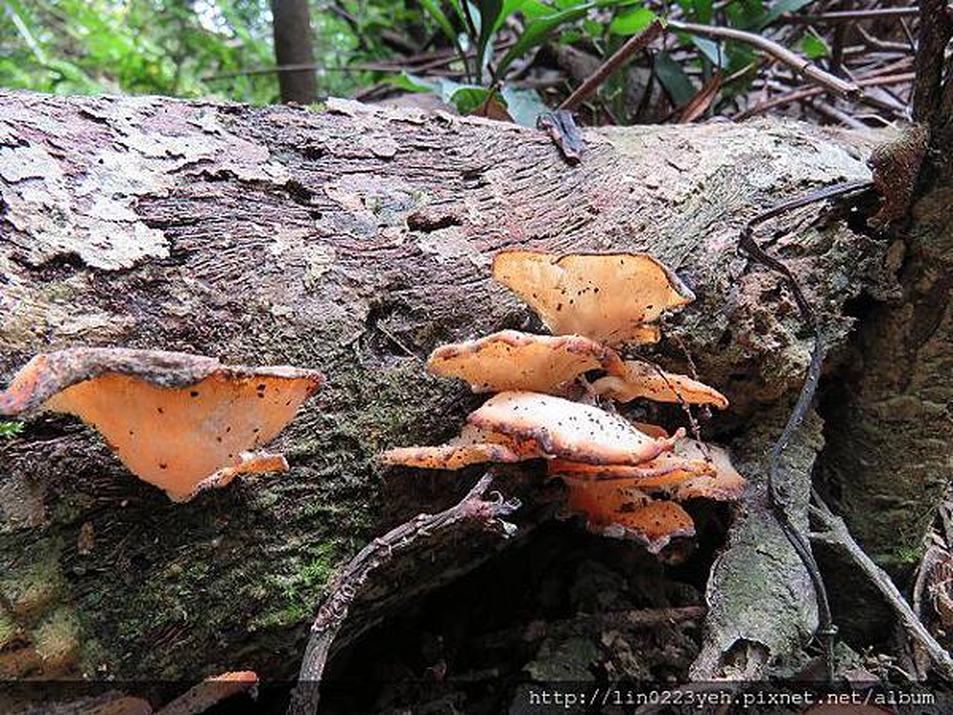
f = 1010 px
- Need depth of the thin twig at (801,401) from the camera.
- 32.9 cm
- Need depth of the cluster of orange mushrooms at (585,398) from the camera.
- 30.9 cm
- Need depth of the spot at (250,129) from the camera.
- 33.3 cm
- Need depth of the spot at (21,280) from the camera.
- 26.9 cm
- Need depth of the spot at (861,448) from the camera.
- 37.0 cm
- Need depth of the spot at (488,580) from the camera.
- 37.4 cm
